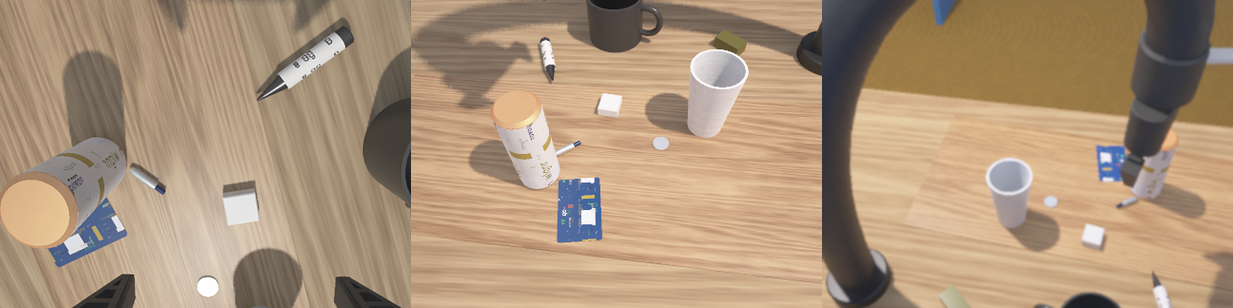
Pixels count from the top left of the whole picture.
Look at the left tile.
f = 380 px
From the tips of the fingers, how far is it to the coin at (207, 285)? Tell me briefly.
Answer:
Measured from the fingertips, the coin at (207, 285) is 24.4cm away.
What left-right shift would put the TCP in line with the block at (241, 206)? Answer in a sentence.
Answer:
Measured sideways from the fingers, the position of the block at (241, 206) is 1.8cm to the right.
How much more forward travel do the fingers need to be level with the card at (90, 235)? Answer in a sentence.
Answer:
The axial distance from the jaws to the card at (90, 235) is 21.1cm.
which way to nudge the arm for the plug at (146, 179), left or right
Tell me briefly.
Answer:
The plug at (146, 179) lies to the gripper's left.
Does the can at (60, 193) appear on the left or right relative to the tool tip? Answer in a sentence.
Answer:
To reach the can at (60, 193), the hand has to go left.
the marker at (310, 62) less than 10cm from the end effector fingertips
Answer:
No
